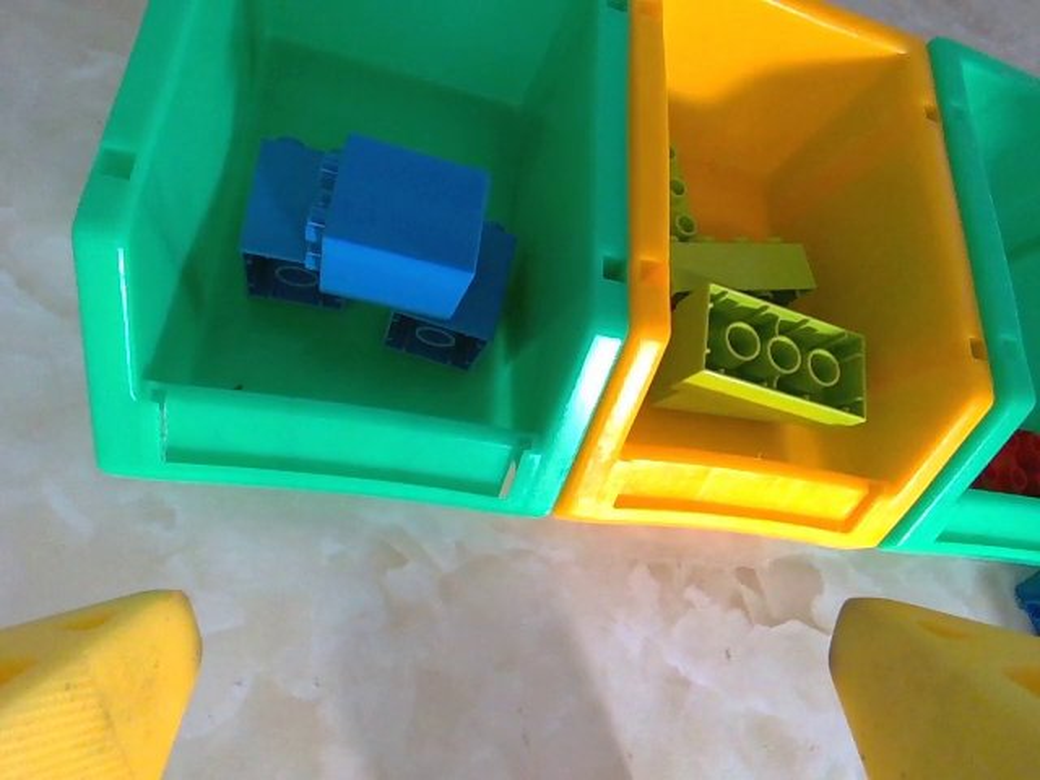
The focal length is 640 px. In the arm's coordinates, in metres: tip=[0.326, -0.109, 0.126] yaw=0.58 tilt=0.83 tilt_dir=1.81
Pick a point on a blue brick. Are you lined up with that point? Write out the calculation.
Blue brick: pixel (407, 210)
Going straight down, the gripper lands at: (384, 615)
Gap right in the picture: about -0.012 m (measured parallel to the ground, though from here the point appears right of the landing spot)
Gap up in the picture: about 0.097 m
Picture right, in the arm's axes = (cos(yaw), sin(yaw)) = (cos(0.58), sin(0.58)) = (0.836, 0.548)
Picture up, in the arm's axes = (-sin(yaw), cos(yaw)) = (-0.548, 0.836)
Move = gap right * picture right + gap up * picture up = -0.012 * (0.836, 0.548) + 0.097 * (-0.548, 0.836) = (-0.063, 0.075) m
Goal = tip + move = (0.326, -0.109) + (-0.063, 0.075) = (0.263, -0.034) m
Distance to move = sqrt((-0.063)^2 + 0.075^2) = 0.098 m
Lined up (within 0.02 m)? 0.098 >= 0.02, so no
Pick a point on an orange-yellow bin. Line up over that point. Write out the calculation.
Orange-yellow bin: pixel (797, 112)
Going straight down, the gripper lands at: (384, 615)
Gap right in the picture: about 0.143 m
Gap up in the picture: about 0.189 m
Picture right, in the arm's axes = (cos(yaw), sin(yaw)) = (cos(0.58), sin(0.58)) = (0.836, 0.548)
Picture up, in the arm's axes = (-sin(yaw), cos(yaw)) = (-0.548, 0.836)
Move = gap right * picture right + gap up * picture up = 0.143 * (0.836, 0.548) + 0.189 * (-0.548, 0.836) = (0.016, 0.236) m
Goal = tip + move = (0.326, -0.109) + (0.016, 0.236) = (0.342, 0.127) m
Distance to move = sqrt(0.016^2 + 0.236^2) = 0.237 m
Lined up to begin with (within 0.02 m)? 0.237 >= 0.02, so no
